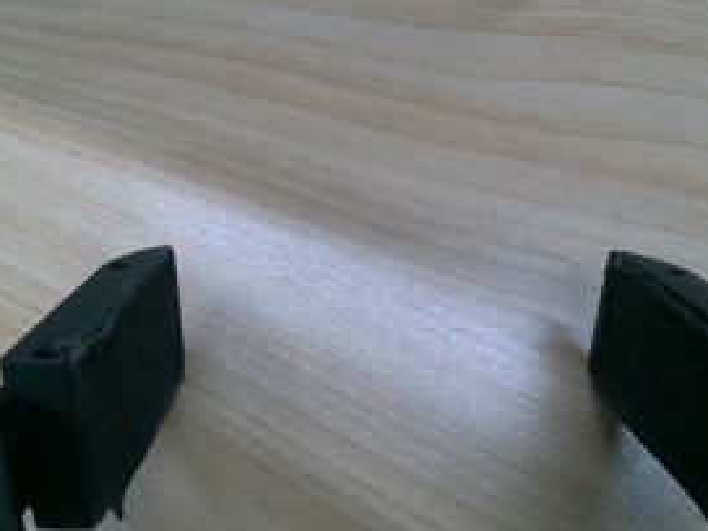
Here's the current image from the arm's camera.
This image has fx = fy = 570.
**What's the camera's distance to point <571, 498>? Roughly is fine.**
around 9 centimetres

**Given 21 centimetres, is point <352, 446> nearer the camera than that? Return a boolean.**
true

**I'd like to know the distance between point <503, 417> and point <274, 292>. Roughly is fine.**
around 5 centimetres

